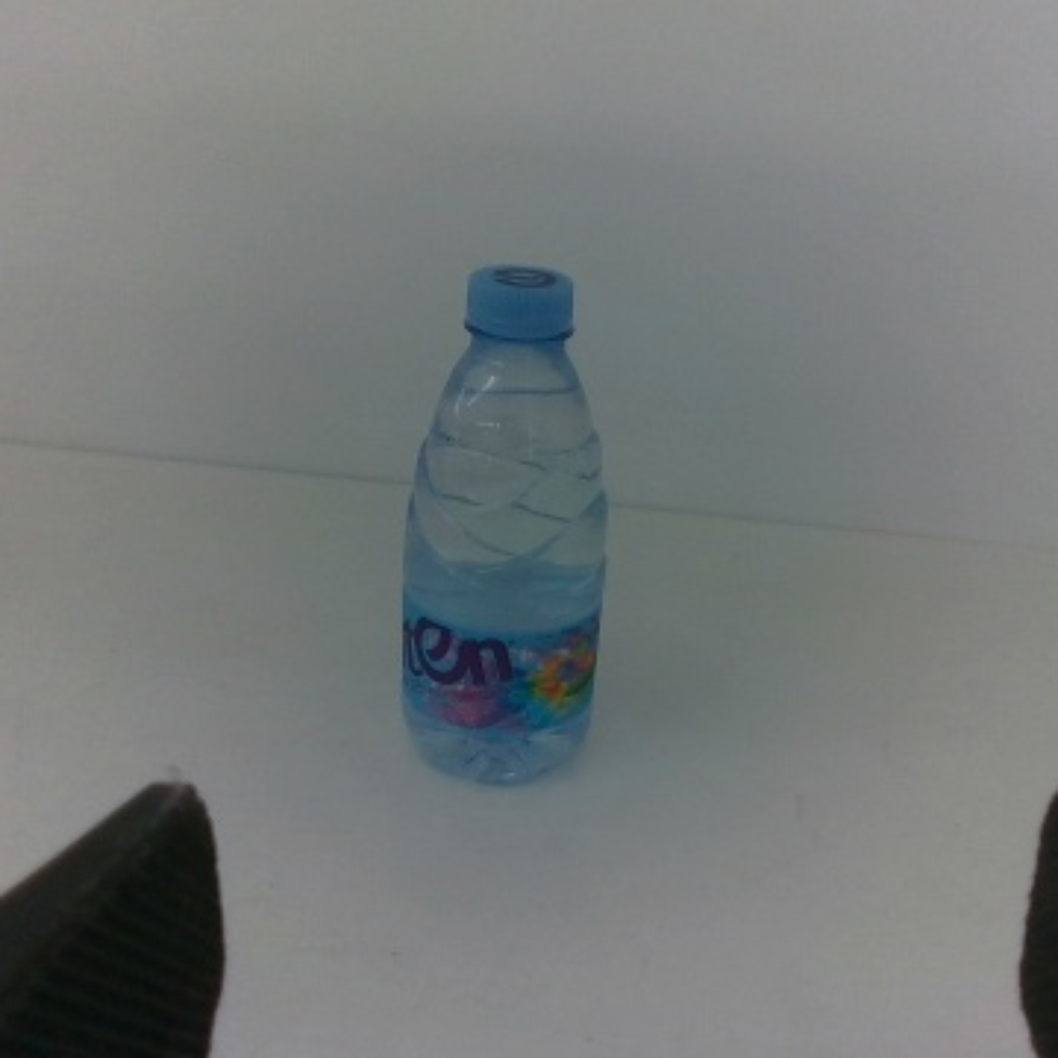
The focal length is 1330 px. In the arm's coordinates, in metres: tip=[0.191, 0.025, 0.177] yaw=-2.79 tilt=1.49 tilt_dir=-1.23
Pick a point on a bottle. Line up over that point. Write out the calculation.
Bottle: at (506, 518)
Going straight down, the gripper lands: below the image
Offset right in the image ≈ -0.013 m
Offset up in the image ≈ 0.269 m
Image right, in the arm's axes = (cos(yaw), sin(yaw)) = (cos(-2.79), sin(-2.79)) = (-0.939, -0.344)
Image up, in the arm's axes = (-sin(yaw), cos(yaw)) = (0.344, -0.939)
Move = offset right × image right + offset up × image up = -0.013 × (-0.939, -0.344) + 0.269 × (0.344, -0.939) = (0.105, -0.248) m
Goal = tip + move = (0.191, 0.025) + (0.105, -0.248) = (0.296, -0.223) m
Length of the move = √(0.105² + (-0.248)²) = 0.269 m
Lined up already (within 0.02 m)? 0.269 ≥ 0.02, so no
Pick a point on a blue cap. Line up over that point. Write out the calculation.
Blue cap: at (518, 298)
Going straight down, the gripper lands: below the image
Offset right in the image ≈ -0.016 m
Offset up in the image ≈ 0.279 m
Image right, in the arm's axes = (cos(yaw), sin(yaw)) = (cos(-2.79), sin(-2.79)) = (-0.939, -0.344)
Image up, in the arm's axes = (-sin(yaw), cos(yaw)) = (0.344, -0.939)
Move = offset right × image right + offset up × image up = -0.016 × (-0.939, -0.344) + 0.279 × (0.344, -0.939) = (0.111, -0.256) m
Goal = tip + move = (0.191, 0.025) + (0.111, -0.256) = (0.302, -0.231) m
Length of the move = √(0.111² + (-0.256)²) = 0.279 m
Lined up already (within 0.02 m)? 0.279 ≥ 0.02, so no
